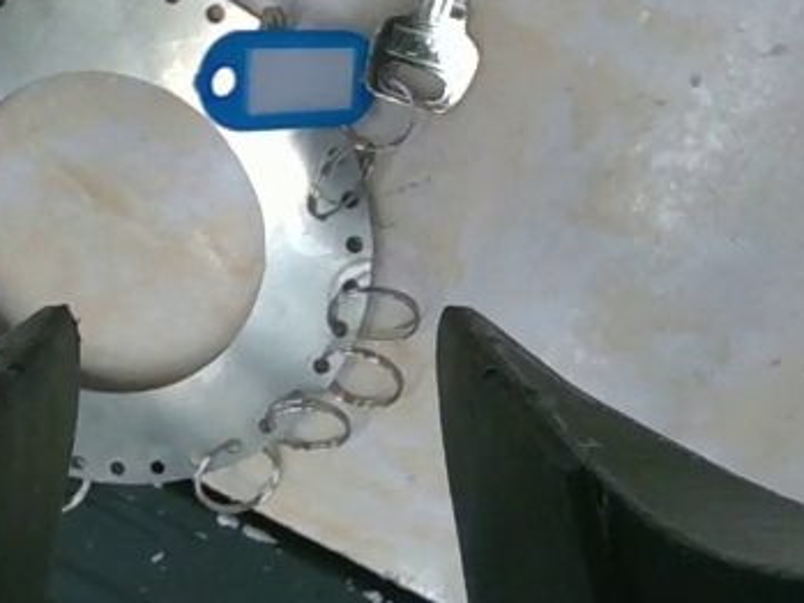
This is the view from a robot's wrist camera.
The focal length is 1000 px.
Input: Turn this picture upside down. Is the small silver key @ <422, 42> then on the left or right of the blue-tagged key @ <279, 81>?
A. right
B. left
Output: B. left
Input: Shove the blue-tagged key @ <279, 81> away from the small silver key @ <422, 42>: does it go left or right in this picture?
A. left
B. right
Output: A. left
